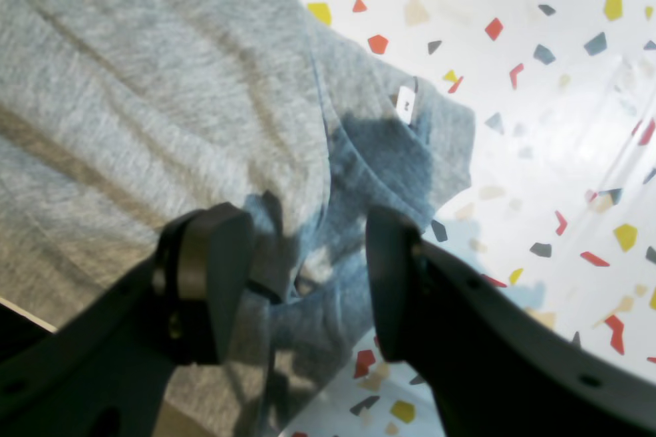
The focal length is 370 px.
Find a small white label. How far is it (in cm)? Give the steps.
Location: (406, 104)
Endpoints: (401, 121), (408, 86)
Span in the image = √((408 − 401)² + (121 − 86)²) = 36 px
True span ≈ 1.7 cm
Distance = focal length × true span / span in the image = 370 × 1.7 / 36 = 17.5 cm
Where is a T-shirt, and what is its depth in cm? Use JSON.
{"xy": [151, 134], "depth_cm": 16.1}
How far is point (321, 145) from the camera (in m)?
0.164
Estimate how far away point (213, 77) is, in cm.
16.1
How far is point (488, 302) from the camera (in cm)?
6.9
